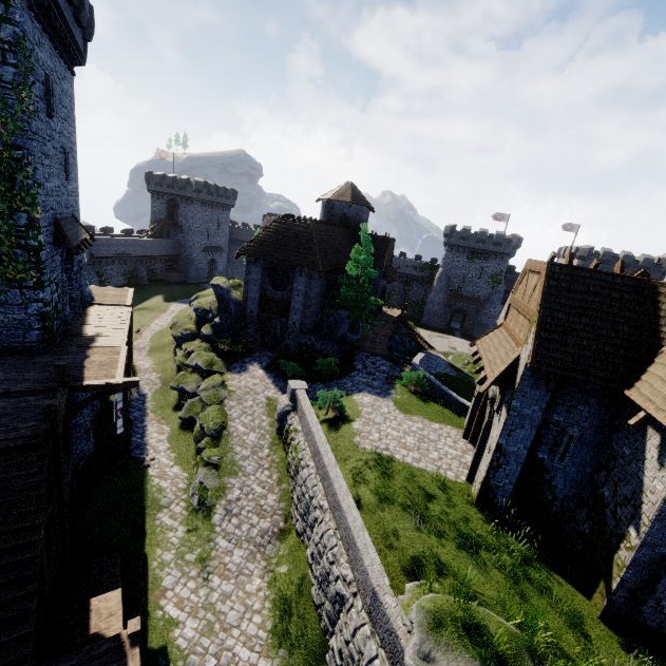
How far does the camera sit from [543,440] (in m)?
11.6

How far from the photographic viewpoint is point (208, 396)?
21.4 meters

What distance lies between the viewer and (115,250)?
158 feet

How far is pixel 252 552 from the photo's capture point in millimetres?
14087

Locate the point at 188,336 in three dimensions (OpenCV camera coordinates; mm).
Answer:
(-11821, 232, 27535)

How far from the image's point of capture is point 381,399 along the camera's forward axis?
65.0ft

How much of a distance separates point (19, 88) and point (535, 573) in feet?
77.6

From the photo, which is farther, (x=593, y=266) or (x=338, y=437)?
(x=338, y=437)

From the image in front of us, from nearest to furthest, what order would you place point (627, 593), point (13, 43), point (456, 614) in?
1. point (456, 614)
2. point (627, 593)
3. point (13, 43)

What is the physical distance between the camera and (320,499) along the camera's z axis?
43.8ft

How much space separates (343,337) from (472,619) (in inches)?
756

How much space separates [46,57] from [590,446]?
86.1 ft

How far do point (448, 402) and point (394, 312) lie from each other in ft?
78.1

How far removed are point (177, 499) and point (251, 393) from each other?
7825 mm

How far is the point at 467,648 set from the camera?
7468mm

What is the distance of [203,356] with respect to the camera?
24733 mm

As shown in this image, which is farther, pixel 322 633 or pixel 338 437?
pixel 338 437

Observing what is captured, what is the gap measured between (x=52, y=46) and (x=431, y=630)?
2593 cm

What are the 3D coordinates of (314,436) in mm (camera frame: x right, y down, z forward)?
(-872, 4708, 15415)

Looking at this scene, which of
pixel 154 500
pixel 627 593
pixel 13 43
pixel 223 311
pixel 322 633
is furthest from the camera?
pixel 223 311

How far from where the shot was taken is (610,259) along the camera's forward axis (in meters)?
49.6

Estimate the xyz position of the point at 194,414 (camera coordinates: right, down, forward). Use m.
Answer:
(-8.51, 4.98, 20.74)

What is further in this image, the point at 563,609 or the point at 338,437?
the point at 338,437
